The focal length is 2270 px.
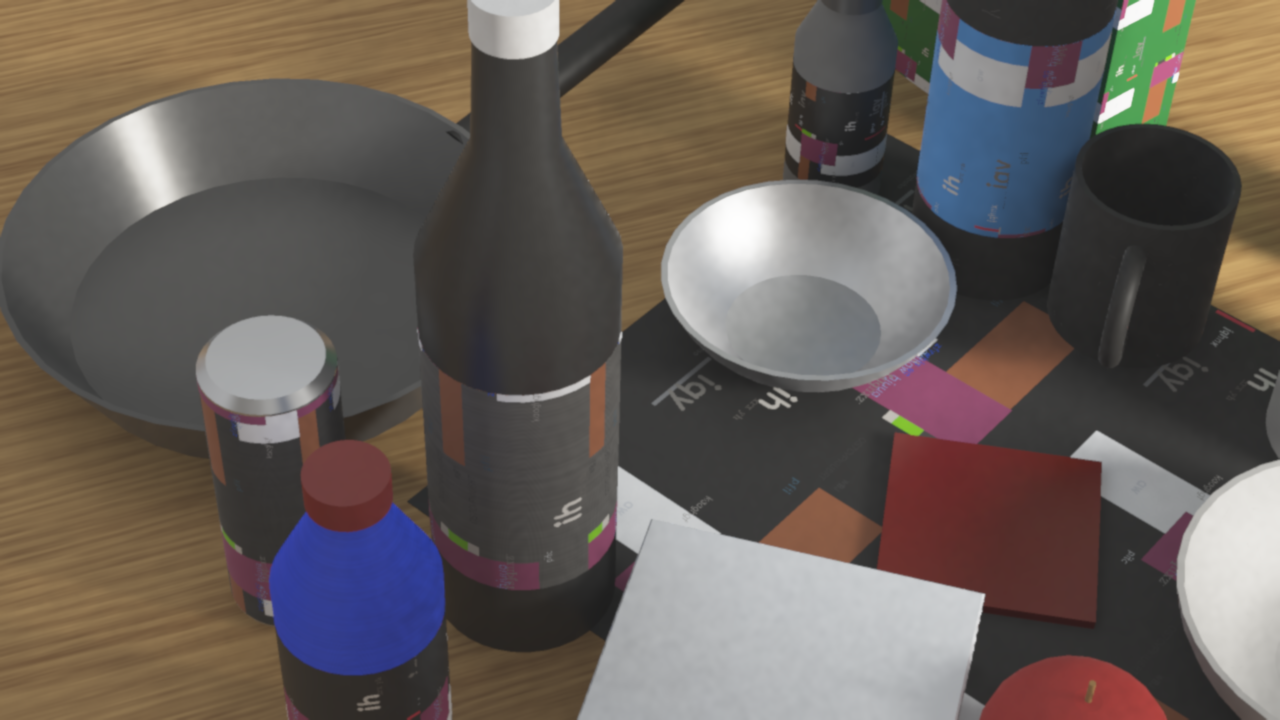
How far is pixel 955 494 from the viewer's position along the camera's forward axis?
987 mm

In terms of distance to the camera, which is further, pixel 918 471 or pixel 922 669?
pixel 918 471

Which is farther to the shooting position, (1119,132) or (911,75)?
(911,75)

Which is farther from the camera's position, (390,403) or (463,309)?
(390,403)

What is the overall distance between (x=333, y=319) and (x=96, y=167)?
14.2cm

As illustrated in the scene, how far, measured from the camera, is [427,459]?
2.903ft

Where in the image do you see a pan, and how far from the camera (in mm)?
[244,237], 1097 mm

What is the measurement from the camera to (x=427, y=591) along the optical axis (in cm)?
78.6

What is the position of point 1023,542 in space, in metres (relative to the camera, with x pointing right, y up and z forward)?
(0.163, -0.078, 0.969)

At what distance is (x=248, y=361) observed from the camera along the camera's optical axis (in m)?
0.853

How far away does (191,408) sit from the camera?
3.330 ft

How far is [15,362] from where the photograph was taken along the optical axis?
103.9 cm

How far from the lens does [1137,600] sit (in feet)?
3.128

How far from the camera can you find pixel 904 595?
2.931 feet

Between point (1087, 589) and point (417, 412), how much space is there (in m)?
0.305

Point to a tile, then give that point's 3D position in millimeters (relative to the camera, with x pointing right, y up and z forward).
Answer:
(996, 526), at (153, -71, 975)

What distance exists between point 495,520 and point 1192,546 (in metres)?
0.283

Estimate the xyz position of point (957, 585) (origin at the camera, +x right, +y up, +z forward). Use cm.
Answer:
(13.3, -9.4, 95.1)

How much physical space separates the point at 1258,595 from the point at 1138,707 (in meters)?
0.138
